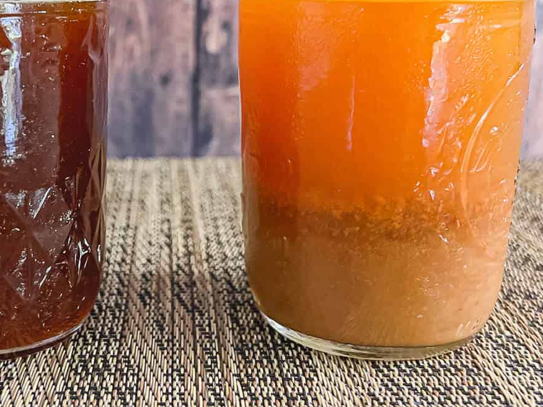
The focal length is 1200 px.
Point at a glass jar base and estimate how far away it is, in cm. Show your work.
Location: (364, 347)
Endpoints: (264, 319), (472, 339)
Apparent size = √((472 - 264)² + (339 - 319)²) = 209 px
True size ≈ 4.7 cm
Depth = focal length × true size / apparent size = 1200 × 4.7 / 209 = 27.0 cm
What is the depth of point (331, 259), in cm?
26.8
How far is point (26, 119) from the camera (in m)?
0.263
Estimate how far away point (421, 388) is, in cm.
25.8
